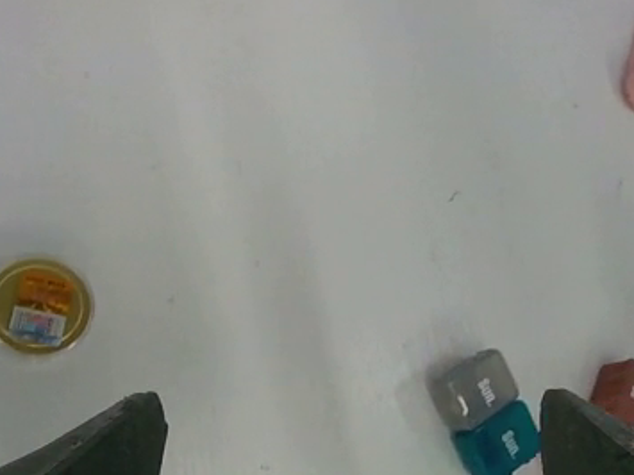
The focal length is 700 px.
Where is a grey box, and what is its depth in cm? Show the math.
Pixel: (477, 386)
Edges: (437, 409), (509, 373)
Apparent span = sqrt((509 - 437)**2 + (409 - 373)**2) = 80 px
Actual span ~ 4.0 cm
Distance = focal length * actual span / apparent span = 700 * 4.0 / 80 = 35.0 cm
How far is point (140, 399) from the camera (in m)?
0.14
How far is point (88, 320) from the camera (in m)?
0.26
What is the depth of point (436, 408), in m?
0.35
